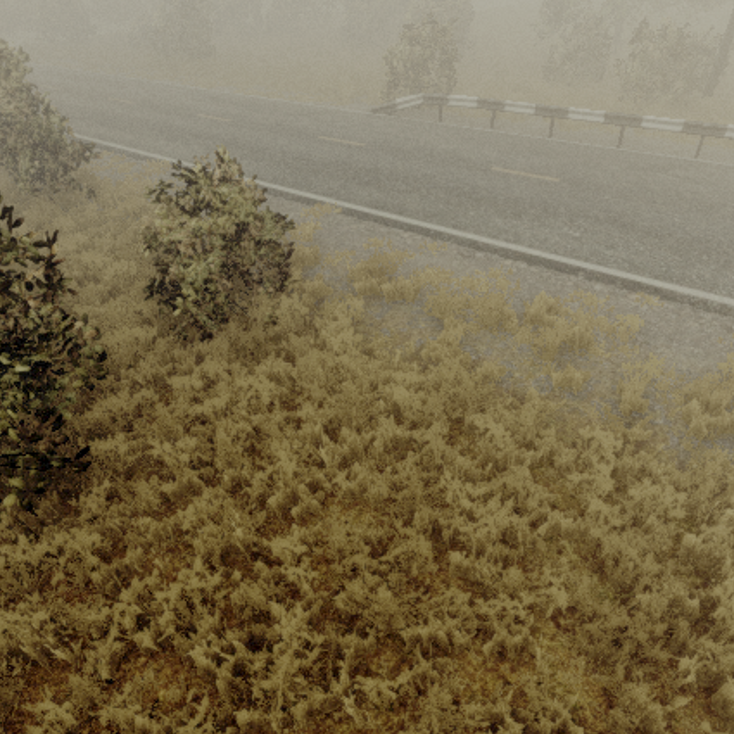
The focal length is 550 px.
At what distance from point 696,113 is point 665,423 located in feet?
50.7

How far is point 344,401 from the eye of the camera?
7069 millimetres

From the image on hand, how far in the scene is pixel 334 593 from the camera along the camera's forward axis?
5.37 meters

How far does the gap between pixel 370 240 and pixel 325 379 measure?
481 centimetres

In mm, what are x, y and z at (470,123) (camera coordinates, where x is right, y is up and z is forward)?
(3433, 8018, 19226)

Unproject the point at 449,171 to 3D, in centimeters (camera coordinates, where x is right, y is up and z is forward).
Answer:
(206, 482, 1435)

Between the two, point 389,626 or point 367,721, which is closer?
point 367,721

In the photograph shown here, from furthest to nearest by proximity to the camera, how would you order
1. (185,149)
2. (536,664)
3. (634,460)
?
(185,149) > (634,460) > (536,664)

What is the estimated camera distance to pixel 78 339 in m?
6.82

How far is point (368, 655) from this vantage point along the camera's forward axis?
191 inches

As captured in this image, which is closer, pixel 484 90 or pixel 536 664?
pixel 536 664

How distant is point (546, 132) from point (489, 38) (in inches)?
732

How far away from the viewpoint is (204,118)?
20.0 meters

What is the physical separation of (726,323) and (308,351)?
21.3ft

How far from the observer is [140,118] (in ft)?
67.2

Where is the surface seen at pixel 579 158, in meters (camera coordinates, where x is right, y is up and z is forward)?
(5.51, 5.36, 14.97)

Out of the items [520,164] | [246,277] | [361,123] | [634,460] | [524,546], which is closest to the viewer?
[524,546]

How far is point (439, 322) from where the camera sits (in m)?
9.14

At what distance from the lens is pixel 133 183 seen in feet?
48.9

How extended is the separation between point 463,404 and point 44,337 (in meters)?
4.94

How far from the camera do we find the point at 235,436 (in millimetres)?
7088

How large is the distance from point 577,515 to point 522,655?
177 cm

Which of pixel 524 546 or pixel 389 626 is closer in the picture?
pixel 389 626
